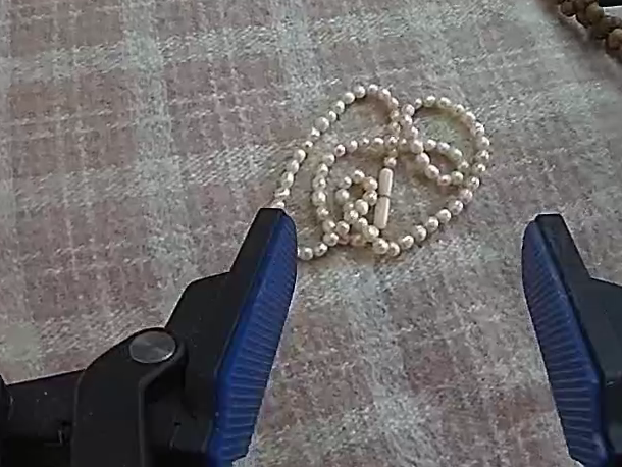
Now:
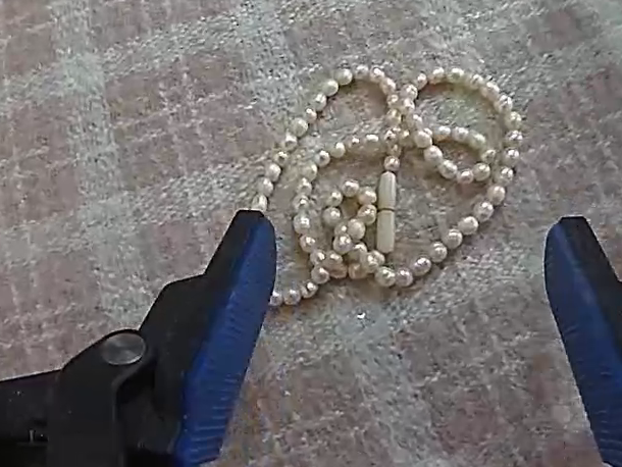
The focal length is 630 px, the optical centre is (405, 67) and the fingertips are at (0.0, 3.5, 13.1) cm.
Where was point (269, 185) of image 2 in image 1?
[295, 165]
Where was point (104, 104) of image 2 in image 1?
[162, 82]
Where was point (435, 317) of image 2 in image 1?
[413, 283]
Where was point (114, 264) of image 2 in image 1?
[163, 212]
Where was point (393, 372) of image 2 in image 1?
[377, 322]
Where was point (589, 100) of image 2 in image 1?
[540, 136]
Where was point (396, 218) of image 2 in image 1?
[389, 204]
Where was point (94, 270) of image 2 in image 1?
[144, 216]
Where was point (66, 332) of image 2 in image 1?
[115, 265]
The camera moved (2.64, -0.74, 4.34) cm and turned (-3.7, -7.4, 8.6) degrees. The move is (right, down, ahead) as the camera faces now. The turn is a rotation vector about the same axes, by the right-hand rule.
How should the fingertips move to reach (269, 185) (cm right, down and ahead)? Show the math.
In image 1: (295, 165)
Lens distortion: small
Corrected for the turn = (295, 165) rotated by (3.7, 7.4, -8.6) degrees = (390, 132)
Disparity in x = 390 - 269 = 121 px
Pixels from centre = 390 - 405 = -15 px
Depth = (focal length * move right - pixels from centre * move ahead) / disparity = (630 * 2.64 - (-15) * 4.34) / 121 = (1663.2 - (-65.1)) / 121 = 1728.3 / 121 = 14.3 cm
Right of the camera = (x - centre x) * depth / focal length = (269 - 405) * 14.3 / 630 = -3.1 cm
Down from the camera = (y - centre y) * depth / focal length = (185 - 67) * 14.3 / 630 = 2.7 cm
From the fingertips = (right, down, depth) - fingertips = (-3.1, 2.7, 14.3) - (0.0, 3.5, 13.1) = (-3.1, -0.8, 1.2) cm
If I closed now, would that point be between the fingertips? maybe
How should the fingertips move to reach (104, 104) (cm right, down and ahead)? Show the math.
In image 1: (162, 82)
Lens distortion: too large to triangulate
Estimated depth: about 14.3 cm
Right of the camera: about -7.4 cm
Down from the camera: about 0.9 cm
From the fingertips = (right, down, depth) - fingertips = (-7.4, 0.9, 14.3) - (0.0, 3.5, 13.1) = (-7.4, -2.6, 1.2) cm
If I closed now, would that point be between the fingertips? no
